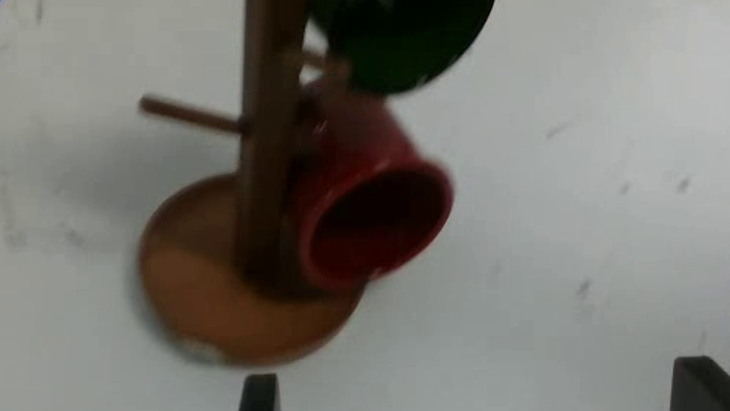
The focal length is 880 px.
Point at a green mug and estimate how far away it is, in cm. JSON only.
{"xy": [414, 3], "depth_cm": 41.2}
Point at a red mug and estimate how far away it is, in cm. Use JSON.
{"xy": [368, 212], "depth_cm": 54.6}
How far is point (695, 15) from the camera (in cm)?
78.0
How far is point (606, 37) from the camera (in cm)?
74.9
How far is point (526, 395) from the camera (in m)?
0.551
